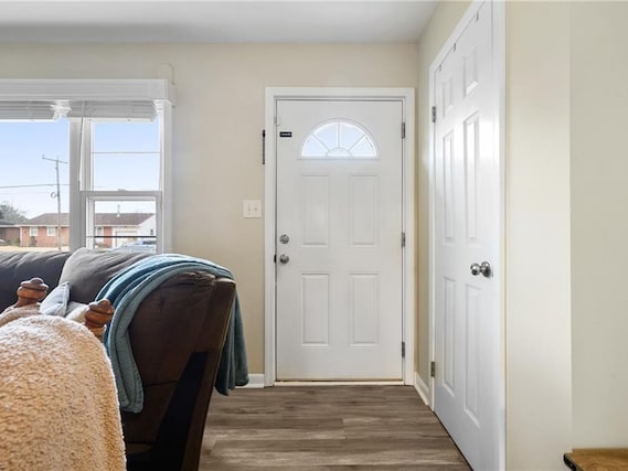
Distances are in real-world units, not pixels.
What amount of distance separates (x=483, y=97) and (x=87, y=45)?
268 cm

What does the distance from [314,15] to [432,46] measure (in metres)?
0.75

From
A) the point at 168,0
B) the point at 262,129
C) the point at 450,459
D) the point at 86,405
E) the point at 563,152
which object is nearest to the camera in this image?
the point at 86,405

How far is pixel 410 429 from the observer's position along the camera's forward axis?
6.71 feet

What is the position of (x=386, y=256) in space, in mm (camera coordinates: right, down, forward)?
(516, 148, 2693)

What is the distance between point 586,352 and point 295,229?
1.90 metres

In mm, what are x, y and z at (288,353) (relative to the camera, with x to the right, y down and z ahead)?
(-178, 831, 2686)

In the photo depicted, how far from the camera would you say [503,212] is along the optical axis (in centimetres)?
142

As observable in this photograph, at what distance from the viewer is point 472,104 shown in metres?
1.69

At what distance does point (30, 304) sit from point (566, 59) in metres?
1.43

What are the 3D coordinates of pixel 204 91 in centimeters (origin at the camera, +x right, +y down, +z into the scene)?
(-77, -102, 271)

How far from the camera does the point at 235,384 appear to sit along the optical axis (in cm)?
153

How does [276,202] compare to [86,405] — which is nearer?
[86,405]

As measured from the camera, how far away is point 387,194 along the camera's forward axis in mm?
2687

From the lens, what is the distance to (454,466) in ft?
5.65

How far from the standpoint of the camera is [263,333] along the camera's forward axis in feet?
8.82

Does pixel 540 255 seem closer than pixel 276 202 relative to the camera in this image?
Yes

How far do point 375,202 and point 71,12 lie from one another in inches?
88.9

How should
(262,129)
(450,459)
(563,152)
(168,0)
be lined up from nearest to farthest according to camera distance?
(563,152), (450,459), (168,0), (262,129)

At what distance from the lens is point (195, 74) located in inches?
107

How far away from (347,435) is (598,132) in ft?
5.71

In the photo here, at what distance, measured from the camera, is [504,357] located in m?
1.42

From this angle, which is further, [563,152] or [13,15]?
[13,15]
